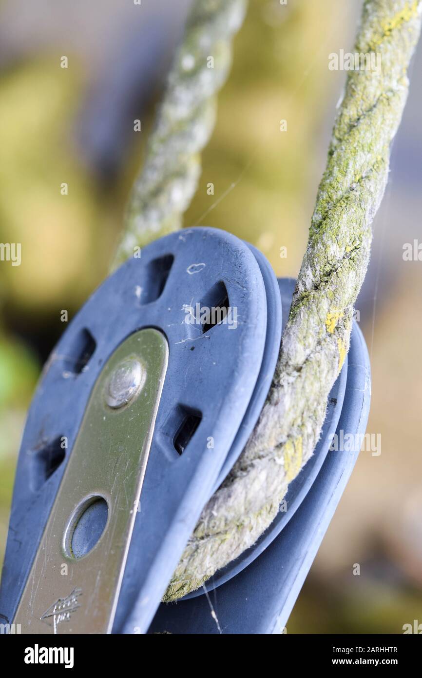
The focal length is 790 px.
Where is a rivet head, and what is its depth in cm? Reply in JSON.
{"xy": [124, 383], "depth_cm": 14.6}
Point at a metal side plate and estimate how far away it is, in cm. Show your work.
Pixel: (99, 496)
Edge pixels: (55, 632), (150, 328)
Size in pixels = sqrt((150 - 55)**2 + (632 - 328)**2) = 318 px
Actual size ~ 5.6 cm
Distance from the camera = focal length * actual size / size in pixels = 790 * 5.6 / 318 = 13.9 cm
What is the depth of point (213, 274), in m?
0.145
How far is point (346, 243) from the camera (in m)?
0.144
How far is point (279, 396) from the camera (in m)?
0.131
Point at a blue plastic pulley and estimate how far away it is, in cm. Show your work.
Pixel: (293, 528)
Edge pixels: (225, 631), (364, 341)
Size in pixels = sqrt((364 - 225)**2 + (631 - 341)**2) = 322 px
Actual size ~ 5.6 cm
Distance from the camera = focal length * actual size / size in pixels = 790 * 5.6 / 322 = 13.7 cm
